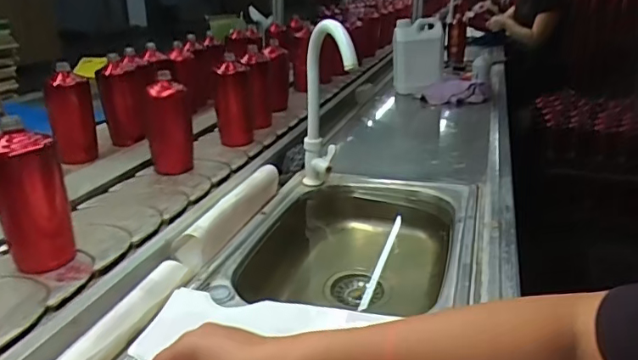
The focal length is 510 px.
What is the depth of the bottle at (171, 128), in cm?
97.6
